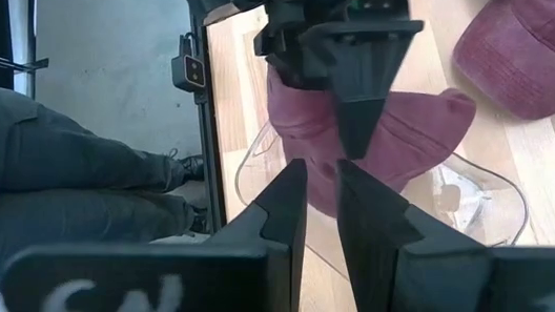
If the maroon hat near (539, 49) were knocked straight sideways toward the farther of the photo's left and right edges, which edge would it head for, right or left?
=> left
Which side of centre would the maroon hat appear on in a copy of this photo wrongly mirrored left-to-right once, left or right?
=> left
